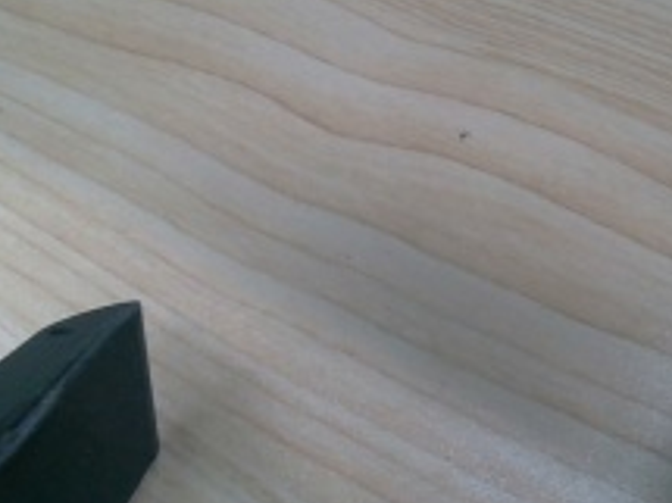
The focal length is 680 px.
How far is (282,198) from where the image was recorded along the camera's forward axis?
4.95 inches

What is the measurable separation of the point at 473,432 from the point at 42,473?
61mm

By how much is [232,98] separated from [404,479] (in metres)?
0.08

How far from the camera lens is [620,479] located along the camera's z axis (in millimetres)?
96

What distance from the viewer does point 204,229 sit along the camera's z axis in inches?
4.86

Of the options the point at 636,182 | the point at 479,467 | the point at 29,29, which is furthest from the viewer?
the point at 29,29

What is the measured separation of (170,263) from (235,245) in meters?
0.01

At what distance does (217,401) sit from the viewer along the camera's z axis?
10.7 cm

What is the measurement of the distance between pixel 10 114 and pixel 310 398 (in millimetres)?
84

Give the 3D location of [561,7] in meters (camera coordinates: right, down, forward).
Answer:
(0.049, -0.053, 0.146)

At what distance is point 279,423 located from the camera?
10.5 centimetres

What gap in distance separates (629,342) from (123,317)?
7.7 cm

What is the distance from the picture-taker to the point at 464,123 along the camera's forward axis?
0.13m

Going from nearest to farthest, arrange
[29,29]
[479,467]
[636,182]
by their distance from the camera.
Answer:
[479,467], [636,182], [29,29]

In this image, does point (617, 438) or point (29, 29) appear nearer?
point (617, 438)

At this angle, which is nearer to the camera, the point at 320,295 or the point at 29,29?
the point at 320,295

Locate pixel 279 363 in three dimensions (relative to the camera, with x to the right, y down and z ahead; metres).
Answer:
(-0.009, 0.018, 0.109)

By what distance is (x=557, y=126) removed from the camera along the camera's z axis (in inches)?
5.09

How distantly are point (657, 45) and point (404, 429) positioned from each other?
98 millimetres

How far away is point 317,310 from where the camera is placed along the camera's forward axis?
0.11 metres

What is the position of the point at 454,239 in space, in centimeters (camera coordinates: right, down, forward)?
(2.1, -0.2, 11.9)

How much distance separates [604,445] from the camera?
9.8 centimetres
